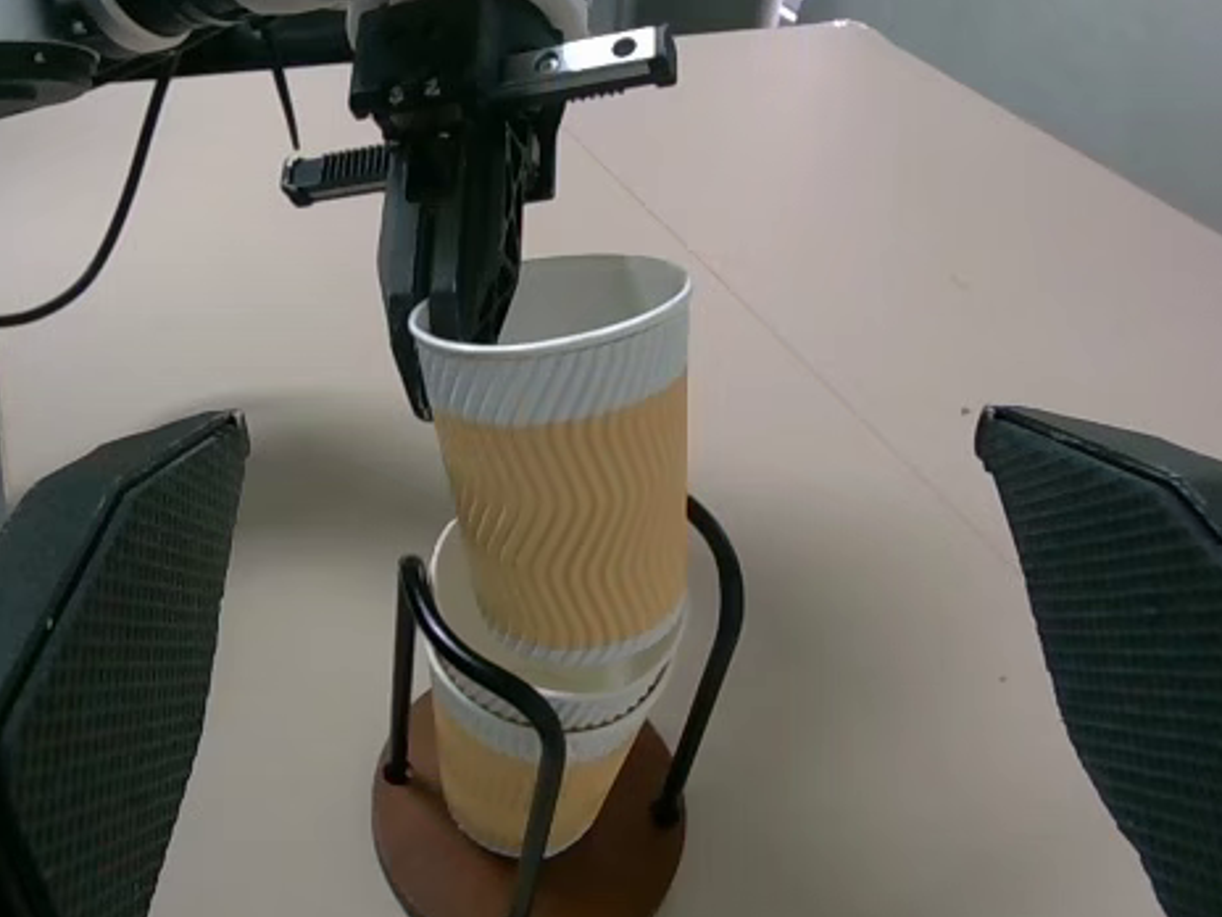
- To reach the paper cup, which vertical direction in the picture must the holder at pixel [680, 768] travel?
= up
- Based on the image, is the paper cup less than 100 mm across? True or false?
= true
